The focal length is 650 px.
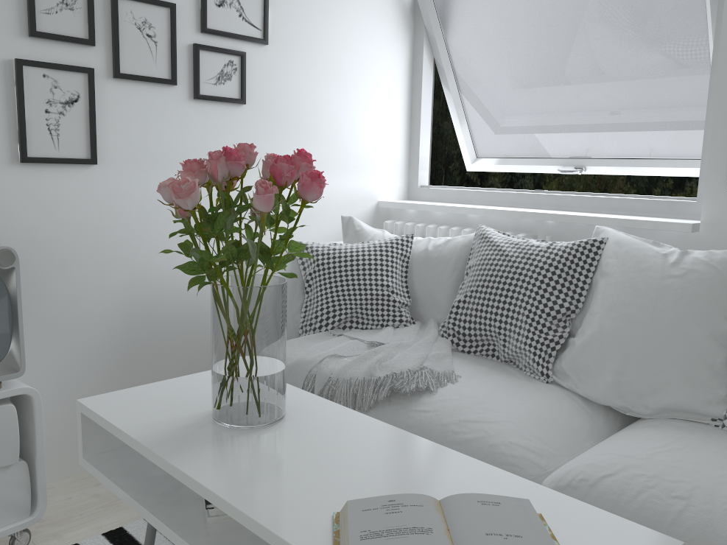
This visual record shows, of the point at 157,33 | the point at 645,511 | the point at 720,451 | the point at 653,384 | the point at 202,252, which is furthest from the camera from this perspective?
the point at 157,33

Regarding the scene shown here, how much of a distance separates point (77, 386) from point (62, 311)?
0.88ft

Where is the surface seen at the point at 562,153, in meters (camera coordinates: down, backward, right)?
(-0.56, -3.06, 0.93)

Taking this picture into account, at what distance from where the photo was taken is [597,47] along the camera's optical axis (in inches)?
104

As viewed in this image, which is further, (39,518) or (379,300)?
(379,300)

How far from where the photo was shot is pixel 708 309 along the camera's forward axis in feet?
5.62

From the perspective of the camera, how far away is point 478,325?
7.13 feet

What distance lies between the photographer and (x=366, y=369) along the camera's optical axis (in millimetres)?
1927

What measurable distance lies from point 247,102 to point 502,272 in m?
1.19

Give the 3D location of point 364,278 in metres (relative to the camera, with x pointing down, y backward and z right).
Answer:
(0.02, -2.35, 0.00)

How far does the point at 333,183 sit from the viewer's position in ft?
9.54

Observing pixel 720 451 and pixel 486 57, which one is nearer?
pixel 720 451

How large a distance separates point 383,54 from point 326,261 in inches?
46.4

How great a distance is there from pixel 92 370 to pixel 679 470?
5.98ft

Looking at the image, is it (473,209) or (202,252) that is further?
(473,209)

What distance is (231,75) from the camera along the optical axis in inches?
97.2

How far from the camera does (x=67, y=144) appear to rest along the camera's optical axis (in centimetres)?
208

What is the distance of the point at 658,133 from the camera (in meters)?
2.69

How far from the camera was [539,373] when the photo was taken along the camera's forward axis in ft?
6.41

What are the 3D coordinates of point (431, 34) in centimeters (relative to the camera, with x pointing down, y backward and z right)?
(-113, -310, 32)

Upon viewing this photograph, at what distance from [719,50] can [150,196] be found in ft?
6.41

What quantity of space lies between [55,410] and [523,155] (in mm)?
2328

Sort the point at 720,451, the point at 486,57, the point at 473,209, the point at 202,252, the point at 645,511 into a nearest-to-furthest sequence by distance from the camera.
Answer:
the point at 202,252 → the point at 645,511 → the point at 720,451 → the point at 473,209 → the point at 486,57
